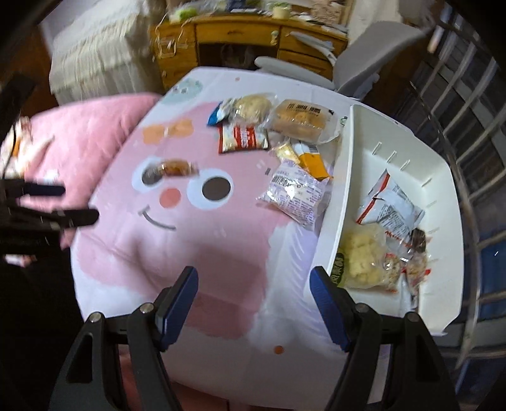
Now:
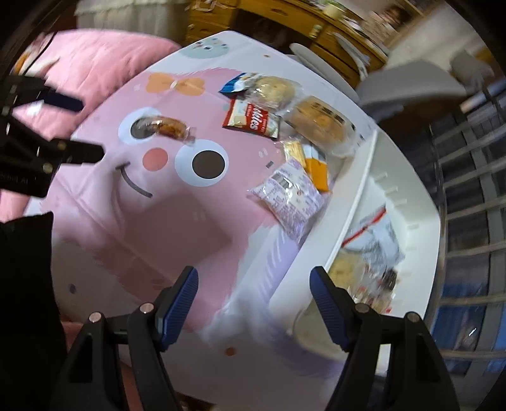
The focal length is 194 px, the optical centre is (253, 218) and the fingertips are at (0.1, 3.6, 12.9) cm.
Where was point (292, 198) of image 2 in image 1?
[295, 193]
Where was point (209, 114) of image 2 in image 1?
[204, 147]
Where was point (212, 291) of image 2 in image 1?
[249, 296]
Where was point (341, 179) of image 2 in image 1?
[336, 162]
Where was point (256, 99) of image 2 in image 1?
[239, 120]
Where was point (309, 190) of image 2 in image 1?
[307, 181]
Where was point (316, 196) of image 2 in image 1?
[315, 184]
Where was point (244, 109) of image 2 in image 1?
[232, 132]
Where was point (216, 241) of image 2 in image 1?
[240, 250]
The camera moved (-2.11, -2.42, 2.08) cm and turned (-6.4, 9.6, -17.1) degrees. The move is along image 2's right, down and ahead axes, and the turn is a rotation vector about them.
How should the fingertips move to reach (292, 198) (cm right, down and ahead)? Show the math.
Match in image 1: (295, 193)
Lens distortion: small
With the camera's turn undone = (295, 193) rotated by (6.4, -9.6, 17.1) degrees = (271, 180)
Parallax in x = 271 - 292 = -21 px
Pixels from centre = 271 - 253 = 18 px
Depth = (focal length * move right - pixels from centre * move ahead) / parallax = (194 * (-2.11) - 18 * 2.08) / (-21) = (-409.34 - 37.44) / (-21) = -446.78 / (-21) = 21.3 cm
Right of the camera = (x - centre x) * depth / focal length = (292 - 253) * 21.3 / 194 = 4.3 cm
Down from the camera = (y - centre y) * depth / focal length = (198 - 218) * 21.3 / 194 = -2.2 cm
Offset = (right, down, depth) - fingertips = (4.3, -2.2, 21.3) - (0.1, 3.6, 12.9) = (4.2, -5.8, 8.4) cm
Between the fingers? no
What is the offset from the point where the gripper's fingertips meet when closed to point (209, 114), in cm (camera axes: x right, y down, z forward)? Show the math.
Match in image 1: (204, 147)
Lens distortion: too large to triangulate
Estimated depth ~ 25.1 cm
Right of the camera ~ -6.5 cm
Down from the camera ~ -15.3 cm
Offset = (right, down, depth) - fingertips = (-6.5, -15.3, 25.1) - (0.1, 3.6, 12.9) = (-6.6, -18.9, 12.2) cm
Between the fingers? no
